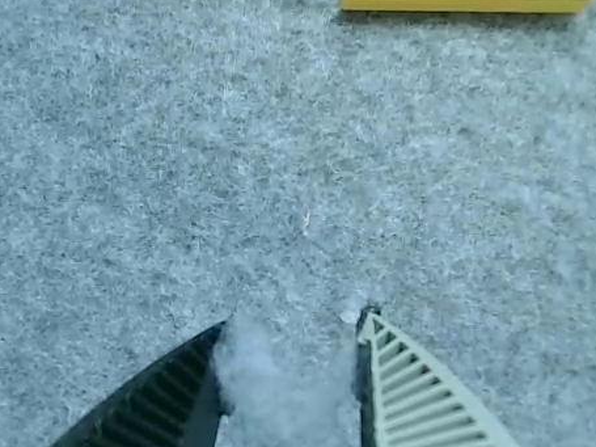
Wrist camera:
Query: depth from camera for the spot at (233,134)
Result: Approx. 176 mm.
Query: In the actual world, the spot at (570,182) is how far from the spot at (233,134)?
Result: Approx. 96 mm.
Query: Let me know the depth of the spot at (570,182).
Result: Approx. 168 mm.
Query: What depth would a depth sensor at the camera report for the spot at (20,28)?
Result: Approx. 185 mm.
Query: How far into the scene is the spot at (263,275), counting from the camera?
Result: Approx. 169 mm.
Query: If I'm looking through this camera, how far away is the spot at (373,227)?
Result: Approx. 169 mm.
